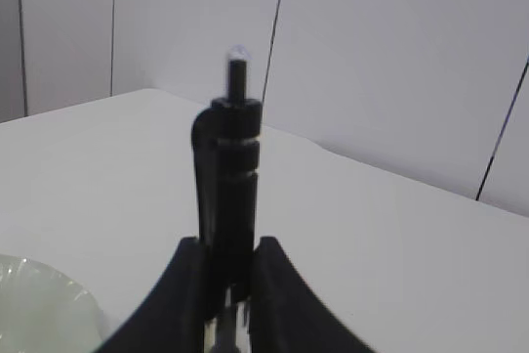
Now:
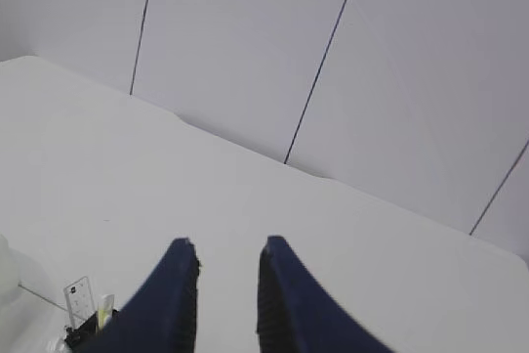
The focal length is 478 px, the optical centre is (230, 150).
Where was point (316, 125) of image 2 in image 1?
[528, 143]
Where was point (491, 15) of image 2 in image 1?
out of view
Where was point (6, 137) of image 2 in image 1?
[115, 169]
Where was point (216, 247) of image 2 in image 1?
[407, 325]
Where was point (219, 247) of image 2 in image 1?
[412, 325]
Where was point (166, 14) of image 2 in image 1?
[302, 16]
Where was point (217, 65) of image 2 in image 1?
[371, 72]
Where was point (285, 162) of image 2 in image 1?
[478, 199]
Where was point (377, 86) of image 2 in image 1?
out of view
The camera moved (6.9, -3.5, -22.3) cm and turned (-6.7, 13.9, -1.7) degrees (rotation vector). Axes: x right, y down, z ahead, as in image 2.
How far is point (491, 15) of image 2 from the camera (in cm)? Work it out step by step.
In image 1: out of view, so can't triangulate
Estimated depth: about 80.7 cm
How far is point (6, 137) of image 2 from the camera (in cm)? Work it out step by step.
In image 1: (115, 169)
Lens distortion: small
With the camera's turn undone = (115, 169) rotated by (6.7, -13.9, 1.7) degrees = (-18, 106)
Parallax in y = 106 - 137 = -31 px
Pixels from centre = 106 - 150 = -44 px
Depth = (focal length * move down - pixels from centre * move ahead) / parallax = (478 * (-3.5) - (-44) * (-22.3)) / (-31) = (-1673 - 981.2) / (-31) = -2654.2 / (-31) = 85.6 cm
